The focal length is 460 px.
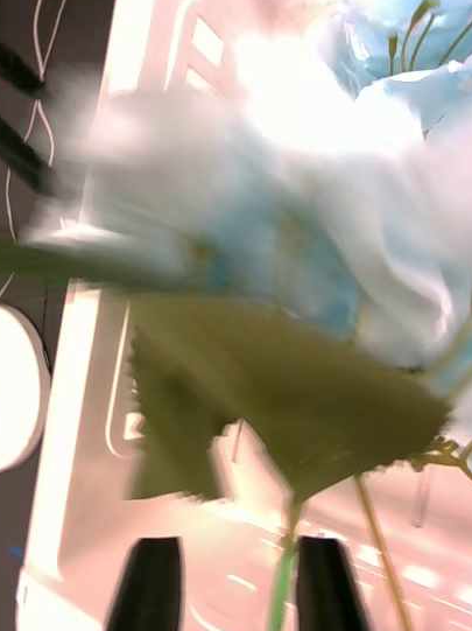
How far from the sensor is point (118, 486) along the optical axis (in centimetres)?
23.5

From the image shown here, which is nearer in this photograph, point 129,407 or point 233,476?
point 129,407

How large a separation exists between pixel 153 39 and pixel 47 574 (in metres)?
0.250

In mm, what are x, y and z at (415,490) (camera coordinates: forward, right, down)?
(236, 94, 92)

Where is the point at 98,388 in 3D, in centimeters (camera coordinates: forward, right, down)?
(21.5, -6.5, 3.5)

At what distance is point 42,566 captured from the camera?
211mm

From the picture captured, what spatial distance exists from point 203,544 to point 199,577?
0.084 ft

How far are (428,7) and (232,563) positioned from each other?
26.5 cm

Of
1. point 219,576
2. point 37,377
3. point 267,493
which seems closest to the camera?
point 219,576

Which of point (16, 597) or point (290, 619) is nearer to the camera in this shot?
point (290, 619)

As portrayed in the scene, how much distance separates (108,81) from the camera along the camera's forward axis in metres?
0.212

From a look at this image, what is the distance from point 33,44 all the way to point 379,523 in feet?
1.520

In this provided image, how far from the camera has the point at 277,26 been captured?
28.2 cm

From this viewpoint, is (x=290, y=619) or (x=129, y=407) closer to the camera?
(x=290, y=619)

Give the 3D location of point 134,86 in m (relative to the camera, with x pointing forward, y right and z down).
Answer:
(0.205, -0.045, -0.102)

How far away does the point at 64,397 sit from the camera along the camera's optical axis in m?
0.212

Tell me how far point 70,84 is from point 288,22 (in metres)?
0.197

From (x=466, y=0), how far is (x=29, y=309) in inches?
14.48

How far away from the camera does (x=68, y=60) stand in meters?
0.384

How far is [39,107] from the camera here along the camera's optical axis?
0.395m

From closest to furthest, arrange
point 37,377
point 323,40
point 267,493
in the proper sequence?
point 323,40 < point 267,493 < point 37,377

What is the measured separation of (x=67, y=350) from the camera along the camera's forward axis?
0.212 metres

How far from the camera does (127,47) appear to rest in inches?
8.15
